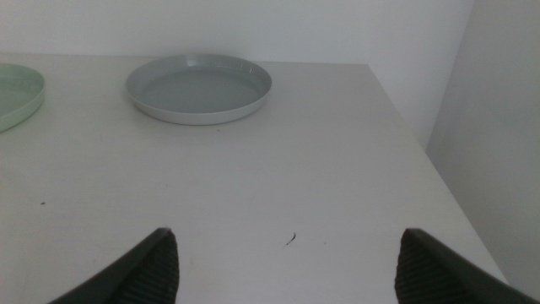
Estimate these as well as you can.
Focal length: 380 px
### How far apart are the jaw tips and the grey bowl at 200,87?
From the fingertips, the distance to the grey bowl at 200,87 comes to 44.0 centimeters.

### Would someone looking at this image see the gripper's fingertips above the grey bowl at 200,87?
No.

